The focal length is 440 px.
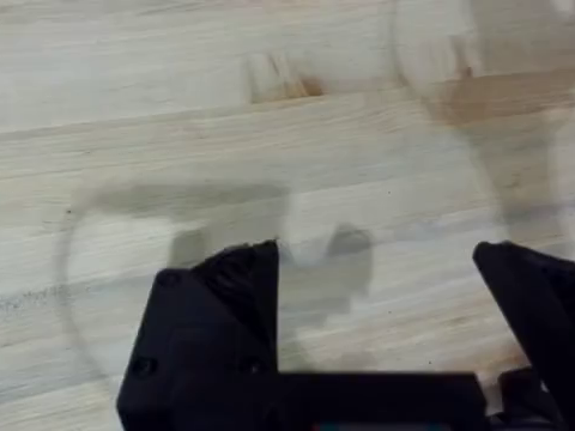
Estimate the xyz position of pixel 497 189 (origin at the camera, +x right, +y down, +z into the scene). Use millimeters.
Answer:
(226, -28, 474)

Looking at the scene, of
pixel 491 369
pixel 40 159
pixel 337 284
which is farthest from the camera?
pixel 491 369

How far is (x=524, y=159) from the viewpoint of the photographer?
1.576 ft

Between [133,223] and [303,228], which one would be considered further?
[303,228]

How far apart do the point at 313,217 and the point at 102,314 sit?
0.215 meters

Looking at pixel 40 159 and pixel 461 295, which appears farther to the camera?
pixel 461 295

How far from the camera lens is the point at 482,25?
0.470 meters

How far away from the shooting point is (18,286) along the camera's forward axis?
1.228 ft

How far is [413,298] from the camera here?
0.453 meters

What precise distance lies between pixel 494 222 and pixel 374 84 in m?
0.195

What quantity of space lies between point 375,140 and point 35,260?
338 millimetres

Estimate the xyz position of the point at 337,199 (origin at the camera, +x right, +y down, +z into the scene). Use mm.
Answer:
(49, -16, 436)

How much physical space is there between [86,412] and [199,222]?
0.198m

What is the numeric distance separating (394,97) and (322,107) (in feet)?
0.254

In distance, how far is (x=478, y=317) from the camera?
0.469m

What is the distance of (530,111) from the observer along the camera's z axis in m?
0.482

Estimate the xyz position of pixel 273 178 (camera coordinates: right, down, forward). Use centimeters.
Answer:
(-1.3, -3.5, 42.2)

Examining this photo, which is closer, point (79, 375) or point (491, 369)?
point (79, 375)

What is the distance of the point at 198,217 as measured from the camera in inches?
16.03

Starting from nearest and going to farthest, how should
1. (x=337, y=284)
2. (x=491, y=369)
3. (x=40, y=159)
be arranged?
1. (x=40, y=159)
2. (x=337, y=284)
3. (x=491, y=369)

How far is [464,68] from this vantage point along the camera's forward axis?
0.465 meters

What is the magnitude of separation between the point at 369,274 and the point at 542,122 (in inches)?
10.14

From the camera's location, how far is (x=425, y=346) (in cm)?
45.6
